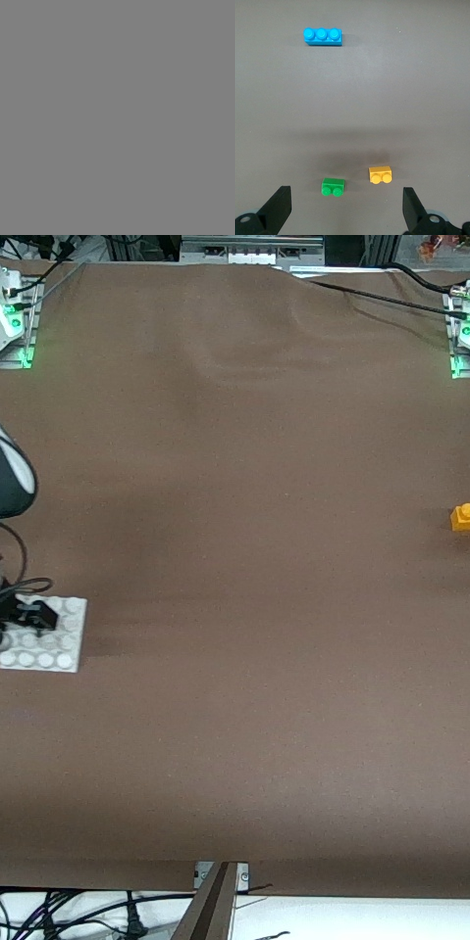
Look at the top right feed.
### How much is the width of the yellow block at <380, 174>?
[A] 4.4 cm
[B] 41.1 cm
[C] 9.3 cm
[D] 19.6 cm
A

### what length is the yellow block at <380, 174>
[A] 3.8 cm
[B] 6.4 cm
B

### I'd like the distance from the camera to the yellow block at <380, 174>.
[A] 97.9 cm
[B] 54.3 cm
B

